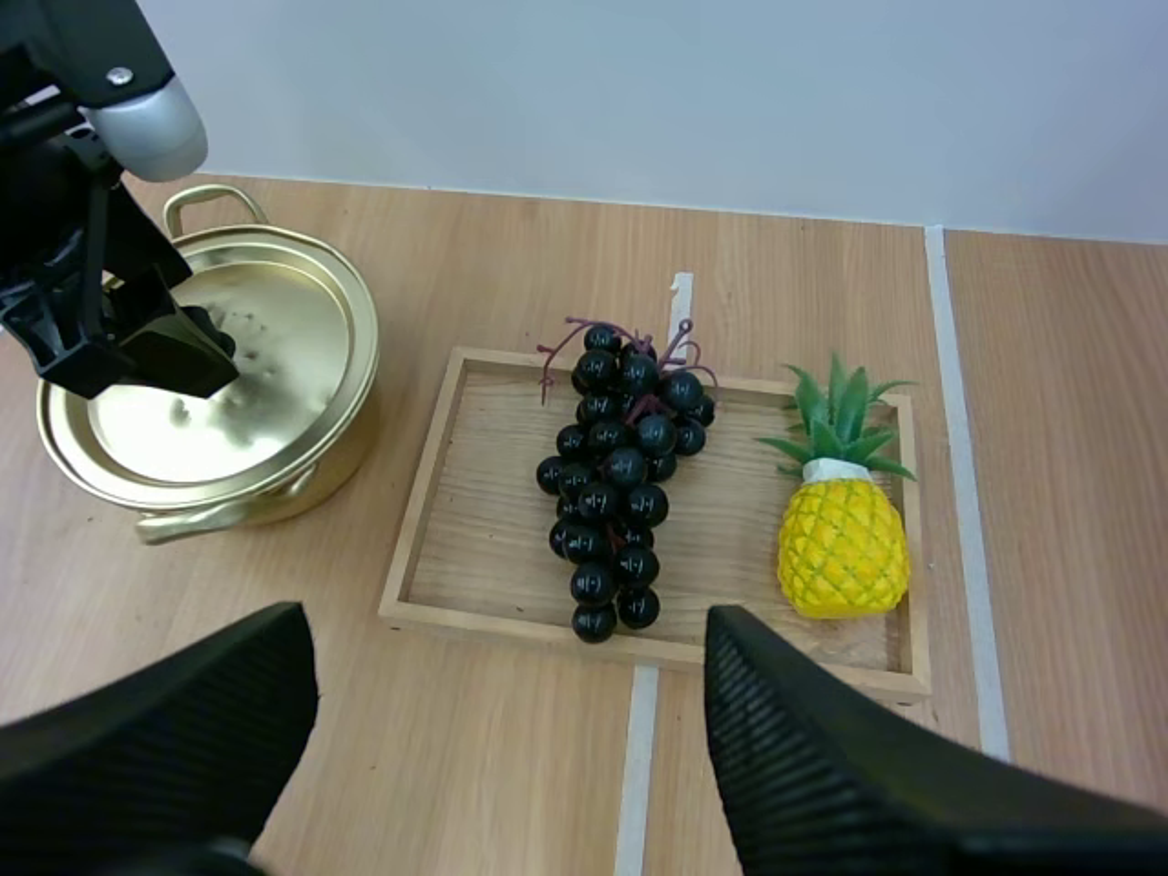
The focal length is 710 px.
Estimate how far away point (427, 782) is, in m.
0.33
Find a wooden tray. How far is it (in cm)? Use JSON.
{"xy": [477, 570], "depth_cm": 36.7}
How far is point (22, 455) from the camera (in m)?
0.42
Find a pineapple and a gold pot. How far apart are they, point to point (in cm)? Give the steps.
Pineapple: at (842, 537), depth ≈ 30.9 cm
Gold pot: at (249, 455), depth ≈ 33.2 cm
Gap in the image plane ≈ 27.3 cm
Depth gap = 33.2 − 30.9 = 2.3 cm
Straight-line distance = √(gap in the image plane² + depth gap²) = √(27.3² + 2.3²) = 27.4 cm
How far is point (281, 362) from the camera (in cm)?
35.3
